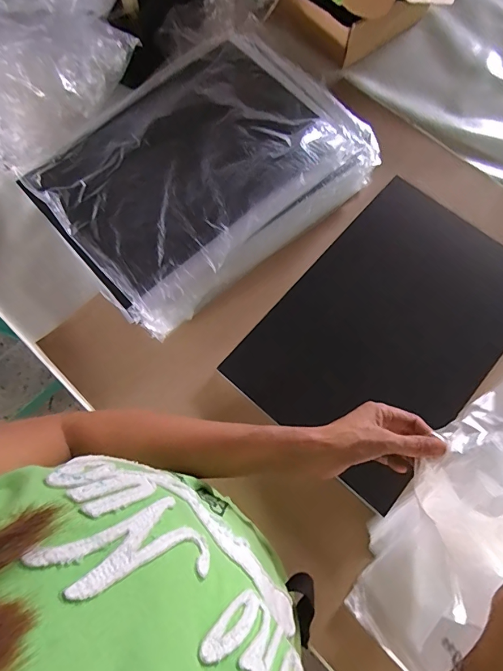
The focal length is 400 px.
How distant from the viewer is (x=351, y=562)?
442mm

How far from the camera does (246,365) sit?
20.30 inches

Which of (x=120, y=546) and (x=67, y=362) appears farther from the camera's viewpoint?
(x=67, y=362)

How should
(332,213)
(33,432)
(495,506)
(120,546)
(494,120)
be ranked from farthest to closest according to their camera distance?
1. (494,120)
2. (332,213)
3. (495,506)
4. (33,432)
5. (120,546)

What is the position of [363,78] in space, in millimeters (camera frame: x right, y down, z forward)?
(185, -425, 667)

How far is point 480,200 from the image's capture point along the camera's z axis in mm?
584

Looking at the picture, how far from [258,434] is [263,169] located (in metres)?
0.339

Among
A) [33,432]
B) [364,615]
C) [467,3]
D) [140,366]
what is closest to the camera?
[33,432]

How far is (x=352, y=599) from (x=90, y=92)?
715 millimetres

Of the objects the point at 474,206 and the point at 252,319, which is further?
the point at 474,206

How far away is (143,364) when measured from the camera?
51.4 cm

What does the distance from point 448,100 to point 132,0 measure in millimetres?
517

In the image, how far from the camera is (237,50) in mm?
605

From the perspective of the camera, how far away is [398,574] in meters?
0.442

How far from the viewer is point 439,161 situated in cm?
61.1

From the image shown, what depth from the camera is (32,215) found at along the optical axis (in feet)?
1.924

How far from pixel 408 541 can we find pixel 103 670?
1.237 feet

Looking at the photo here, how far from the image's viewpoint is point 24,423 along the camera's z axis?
12.62 inches

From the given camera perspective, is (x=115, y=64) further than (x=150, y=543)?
Yes

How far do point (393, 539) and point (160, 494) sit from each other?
324 millimetres

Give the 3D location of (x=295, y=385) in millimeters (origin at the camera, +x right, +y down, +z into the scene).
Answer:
(61, 68, 552)

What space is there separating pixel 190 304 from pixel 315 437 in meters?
0.239

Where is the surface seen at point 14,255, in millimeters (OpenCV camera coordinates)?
(-343, -116, 584)
